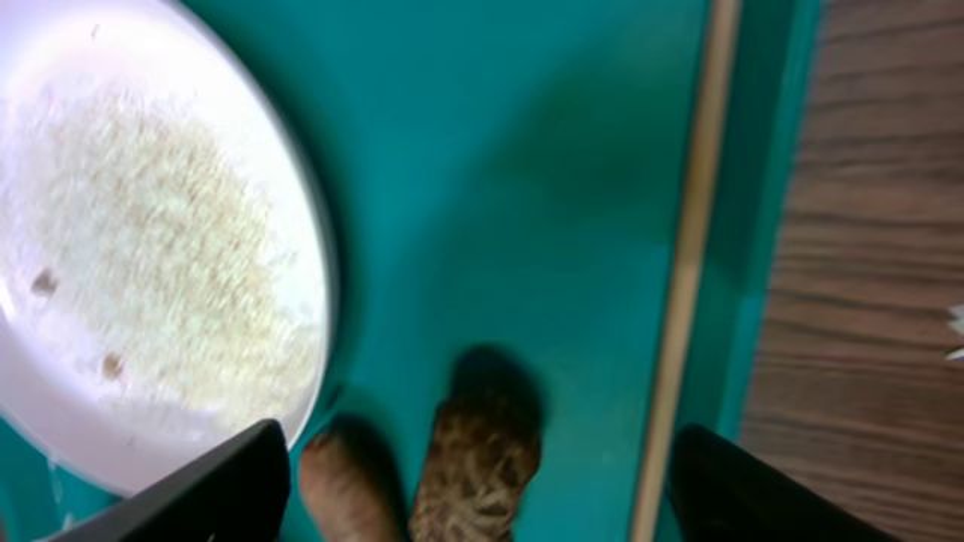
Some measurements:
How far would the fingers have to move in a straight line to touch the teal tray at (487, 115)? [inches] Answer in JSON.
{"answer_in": 3.6}
